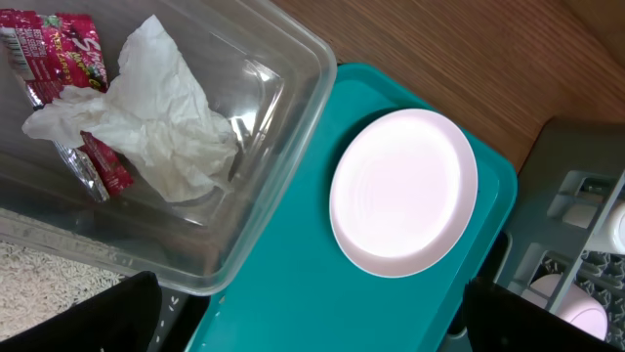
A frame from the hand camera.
[request] Quick check: fingertips to the pink plate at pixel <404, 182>, along the approach axis, how far (inches)?
[reply] 9.8 in
[request] How far does the red wrapper at pixel <51, 42> lie from the point of view of this shot (inches)?
[reply] 8.6 in
[request] how far ahead of the gripper tips is the white tissue along its axis
Report lengths in inches.
[reply] 6.5 in
[request] Which way and how far, horizontally and vertically, to line the fingers up with the red wrapper at pixel <51, 42> (inches)?
[reply] 7.2 in left; 2.4 in up
